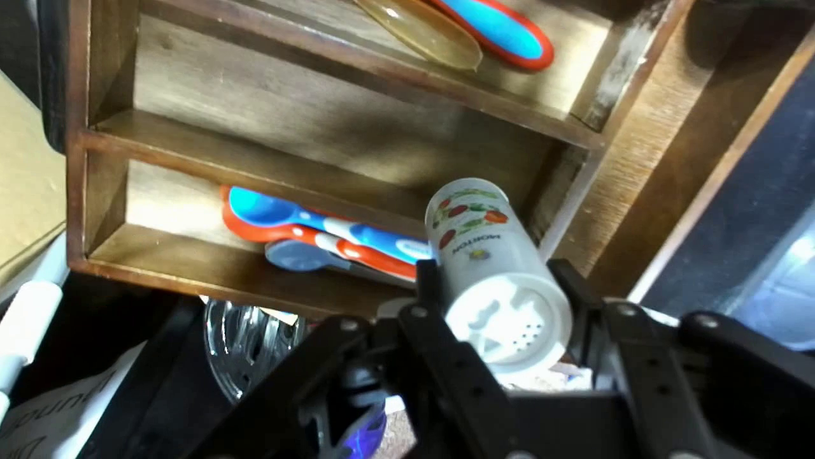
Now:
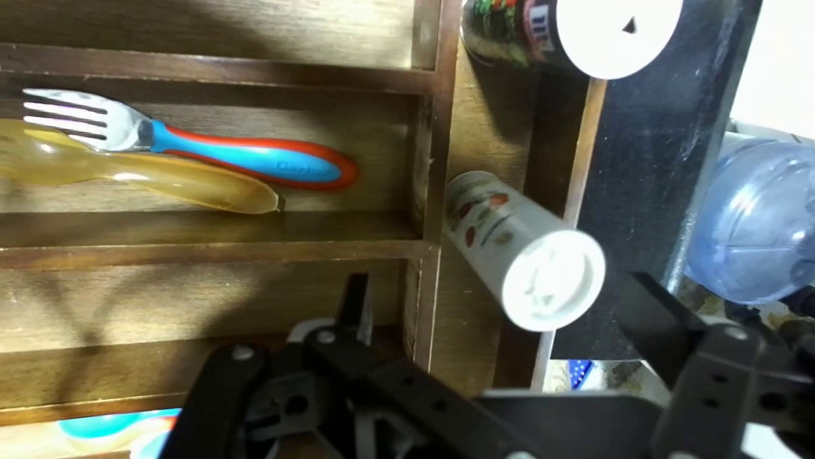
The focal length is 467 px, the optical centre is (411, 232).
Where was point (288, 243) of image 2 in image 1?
[492, 96]
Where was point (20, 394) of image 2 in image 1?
[219, 157]
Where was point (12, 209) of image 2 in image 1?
out of view
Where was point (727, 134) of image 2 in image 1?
hidden
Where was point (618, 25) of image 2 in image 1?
out of view
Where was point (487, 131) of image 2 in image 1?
[672, 63]
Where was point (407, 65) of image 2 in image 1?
out of view
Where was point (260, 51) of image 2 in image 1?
out of view
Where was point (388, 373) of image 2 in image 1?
on the gripper
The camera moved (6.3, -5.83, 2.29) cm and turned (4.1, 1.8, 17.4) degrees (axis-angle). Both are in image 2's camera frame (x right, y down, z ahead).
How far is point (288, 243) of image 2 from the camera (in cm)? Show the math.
Match in image 1: (492, 96)
Lens distortion: small
Corrected for the turn = (492, 96) rotated by (-4.1, -1.8, -17.4) degrees = (437, 116)
Disparity in x = 437 - 288 = 149 px
Pixels from centre = 437 - 411 = 26 px
Depth = (focal length * move right - pixels from centre * move ahead) / disparity = (467 * 6.3 - 26 * 2.29) / 149 = (2942.1 - 59.54) / 149 = 2882.56 / 149 = 19.3 cm
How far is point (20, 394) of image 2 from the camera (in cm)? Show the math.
Match in image 1: (219, 157)
Lens distortion: small
Corrected for the turn = (219, 157) rotated by (-4.1, -1.8, -17.4) degrees = (194, 253)
Disparity in x = 194 - 20 = 174 px
Pixels from centre = 194 - 411 = -217 px
Depth = (focal length * move right - pixels from centre * move ahead) / disparity = (467 * 6.3 - (-217) * 2.29) / 174 = (2942.1 - (-496.93)) / 174 = 3439.03 / 174 = 19.8 cm
